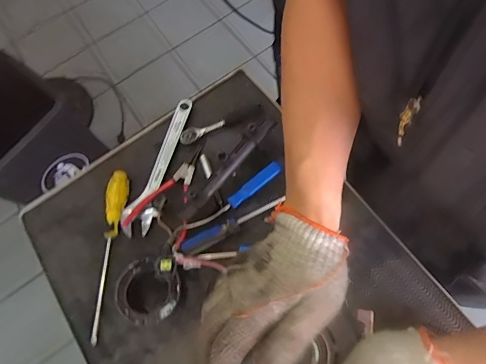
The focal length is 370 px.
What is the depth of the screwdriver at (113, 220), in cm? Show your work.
Edge pixels: (124, 171), (90, 340)
True span across the line of sight: about 26.3 cm
Span in pixels = sqrt((124 - 90)^2 + (340 - 171)^2) = 172 px
Distance from the camera = focal length * true span / span in pixels = 370 * 26.3 / 172 = 56.6 cm
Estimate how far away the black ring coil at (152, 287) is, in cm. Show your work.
Edge pixels: (147, 257), (147, 325)
True span across the line of sight: about 9.8 cm
Span in pixels = 325 - 257 = 68 px
Distance from the camera = focal length * true span / span in pixels = 370 * 9.8 / 68 = 53.3 cm
